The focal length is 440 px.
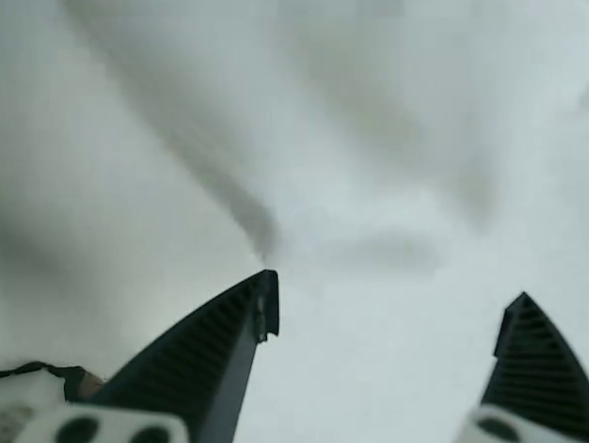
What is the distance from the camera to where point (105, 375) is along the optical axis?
174 mm

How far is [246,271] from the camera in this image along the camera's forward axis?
145mm

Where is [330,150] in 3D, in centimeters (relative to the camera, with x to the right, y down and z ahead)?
(1.0, -2.0, 12.4)

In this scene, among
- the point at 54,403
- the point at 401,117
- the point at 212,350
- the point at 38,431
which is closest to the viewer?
the point at 38,431

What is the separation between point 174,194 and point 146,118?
23 millimetres

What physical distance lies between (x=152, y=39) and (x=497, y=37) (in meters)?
0.086

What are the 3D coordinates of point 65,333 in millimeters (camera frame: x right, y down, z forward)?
(-84, 41, 166)

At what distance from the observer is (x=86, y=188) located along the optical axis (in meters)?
0.137

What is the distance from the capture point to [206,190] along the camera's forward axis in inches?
5.25

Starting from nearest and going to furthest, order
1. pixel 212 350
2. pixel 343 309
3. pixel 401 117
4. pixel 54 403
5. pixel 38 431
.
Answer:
pixel 38 431
pixel 212 350
pixel 401 117
pixel 343 309
pixel 54 403

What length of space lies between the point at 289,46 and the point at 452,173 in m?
0.056

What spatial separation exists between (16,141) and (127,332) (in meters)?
0.073

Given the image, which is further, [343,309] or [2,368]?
[2,368]

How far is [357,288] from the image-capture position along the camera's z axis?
14.4 cm

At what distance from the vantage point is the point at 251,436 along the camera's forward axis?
0.182 metres

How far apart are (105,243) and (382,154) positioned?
0.092 meters

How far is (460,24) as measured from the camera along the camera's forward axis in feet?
0.349

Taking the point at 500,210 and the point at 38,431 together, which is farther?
the point at 500,210

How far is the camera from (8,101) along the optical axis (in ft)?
0.417

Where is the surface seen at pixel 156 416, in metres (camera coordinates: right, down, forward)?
(-0.023, 0.033, 0.075)

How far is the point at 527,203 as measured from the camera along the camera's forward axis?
12.5 cm

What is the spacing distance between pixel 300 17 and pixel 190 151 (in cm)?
4.7

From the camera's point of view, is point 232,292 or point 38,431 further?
point 232,292
